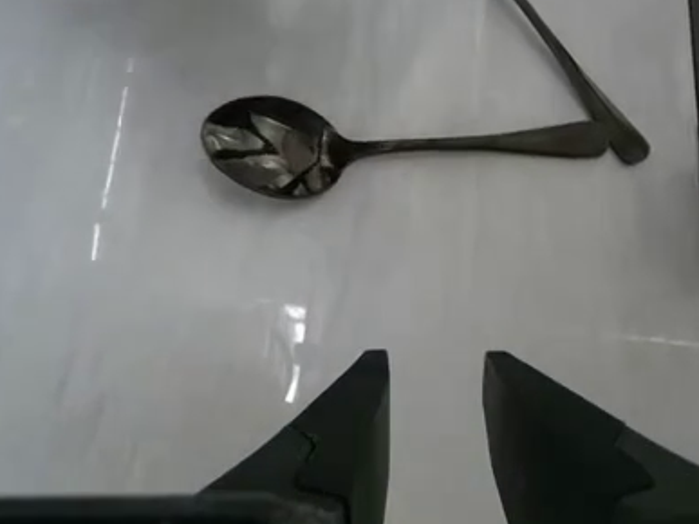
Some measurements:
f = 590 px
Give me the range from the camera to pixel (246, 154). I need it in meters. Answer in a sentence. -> Pixel (246, 154) sits 0.20 meters from the camera.
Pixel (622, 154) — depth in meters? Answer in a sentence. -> The depth at pixel (622, 154) is 0.26 meters.
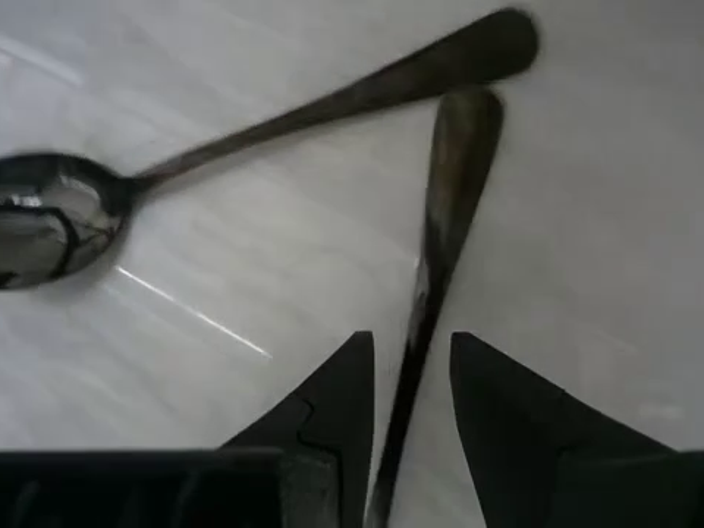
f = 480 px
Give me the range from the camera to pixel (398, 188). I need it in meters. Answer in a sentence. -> Pixel (398, 188) sits 0.12 meters from the camera.
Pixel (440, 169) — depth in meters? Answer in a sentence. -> The depth at pixel (440, 169) is 0.12 meters.
